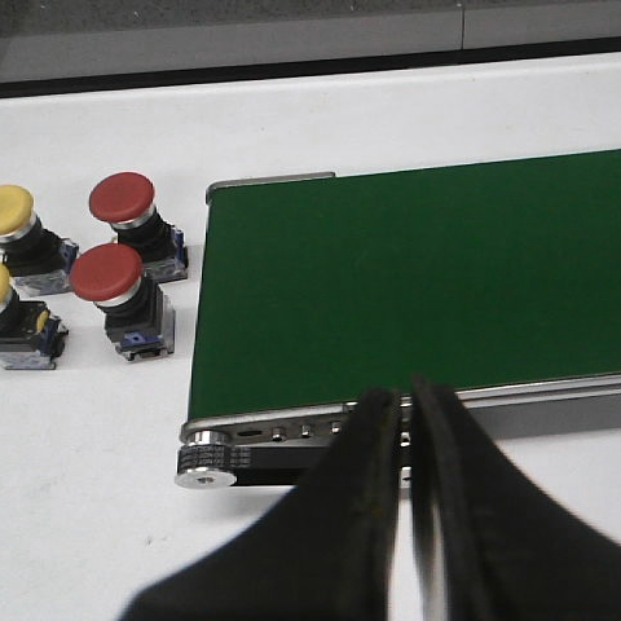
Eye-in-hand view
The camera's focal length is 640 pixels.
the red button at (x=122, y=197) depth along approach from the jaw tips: 11.0 inches
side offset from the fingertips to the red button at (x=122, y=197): 6.4 inches to the left
